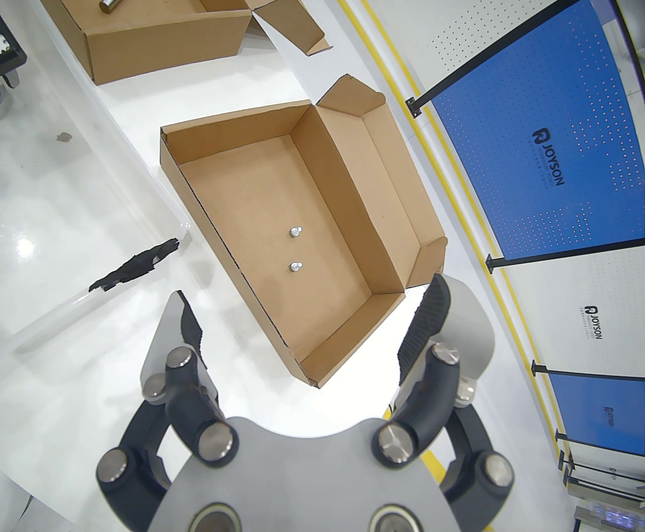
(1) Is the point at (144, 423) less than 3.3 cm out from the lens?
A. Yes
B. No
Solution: B. No
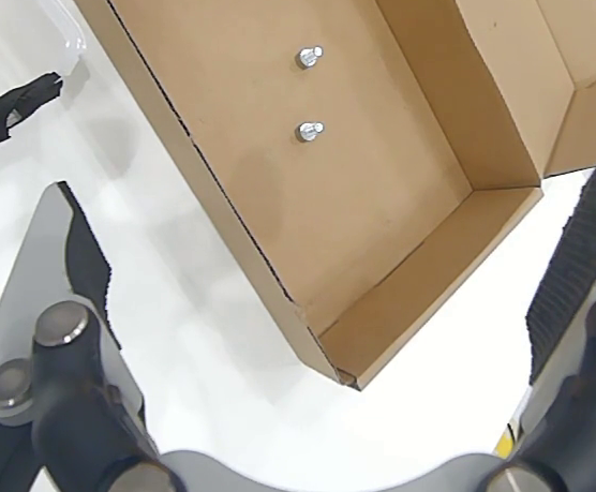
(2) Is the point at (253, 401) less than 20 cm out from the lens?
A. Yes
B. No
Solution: B. No
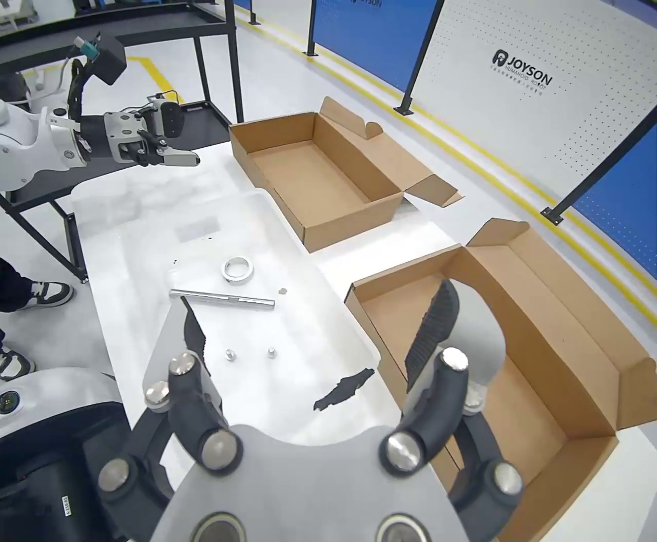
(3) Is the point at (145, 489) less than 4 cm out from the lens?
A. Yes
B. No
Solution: B. No
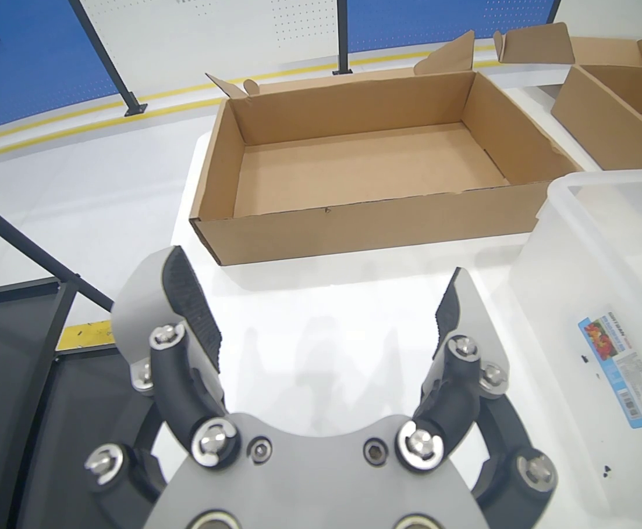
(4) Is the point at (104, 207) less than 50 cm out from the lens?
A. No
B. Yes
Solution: A. No
